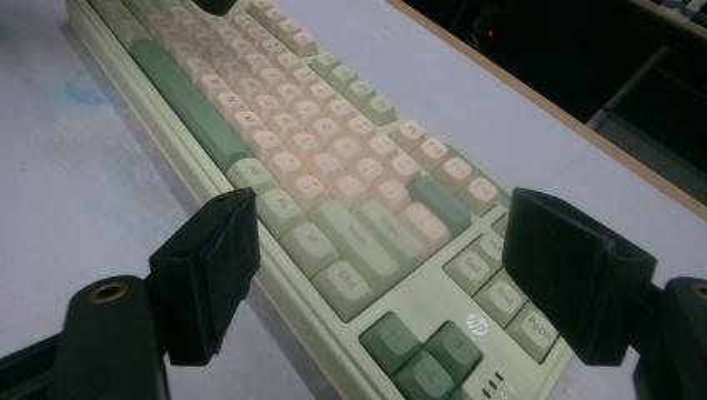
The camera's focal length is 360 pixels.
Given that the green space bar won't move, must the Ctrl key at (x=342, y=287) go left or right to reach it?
Left.
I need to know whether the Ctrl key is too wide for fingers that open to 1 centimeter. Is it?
Yep.
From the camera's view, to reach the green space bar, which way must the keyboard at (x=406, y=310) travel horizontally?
Left.
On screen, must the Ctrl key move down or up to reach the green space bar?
Up.
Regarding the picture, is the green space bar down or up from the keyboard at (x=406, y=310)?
Up.
